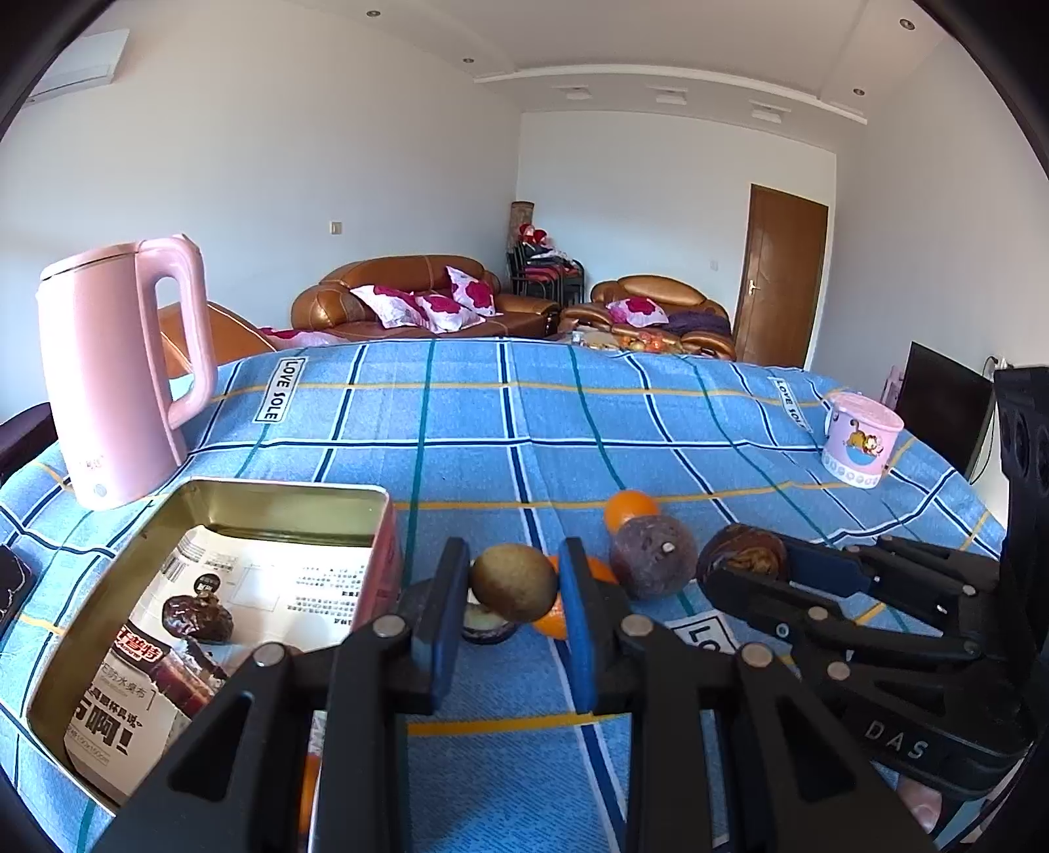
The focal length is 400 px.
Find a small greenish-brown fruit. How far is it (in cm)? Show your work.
Location: (511, 579)
Edge pixels: (498, 614), (531, 547)
Apparent size = √((531 - 498)² + (614 - 547)²) = 75 px
Actual size ≈ 2.2 cm
Distance from the camera = focal length × actual size / apparent size = 400 × 2.2 / 75 = 11.7 cm
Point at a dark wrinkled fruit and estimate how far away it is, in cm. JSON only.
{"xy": [653, 549], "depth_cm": 18.7}
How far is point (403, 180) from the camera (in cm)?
256.8
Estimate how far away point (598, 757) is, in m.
0.124
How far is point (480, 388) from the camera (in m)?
0.387
